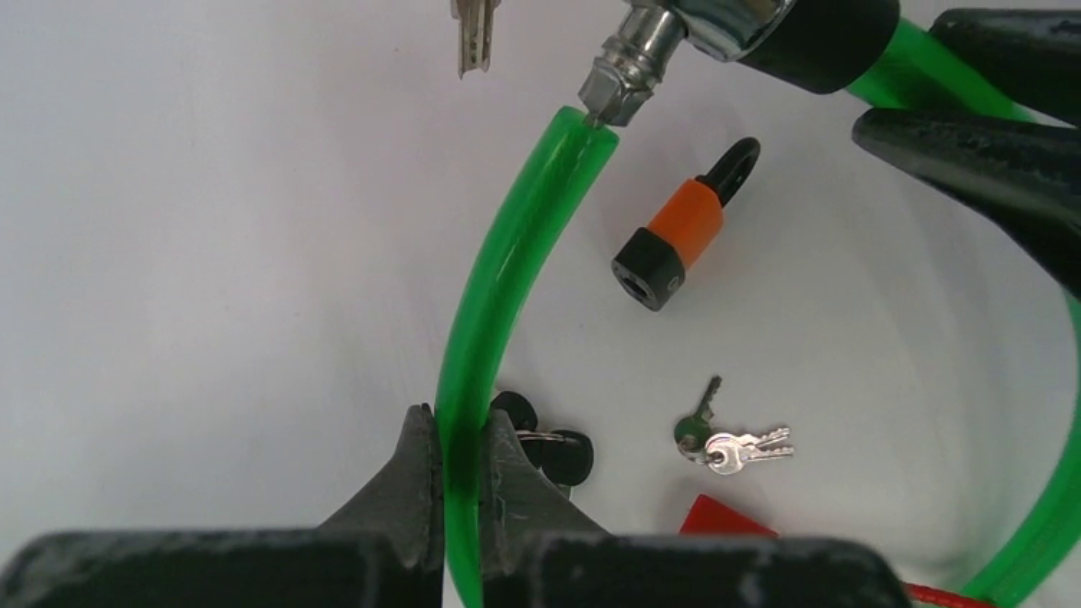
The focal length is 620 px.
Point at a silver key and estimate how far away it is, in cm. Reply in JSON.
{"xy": [743, 449], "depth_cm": 24.2}
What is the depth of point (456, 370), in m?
0.122
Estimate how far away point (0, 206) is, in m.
0.460
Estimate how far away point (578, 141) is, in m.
0.101
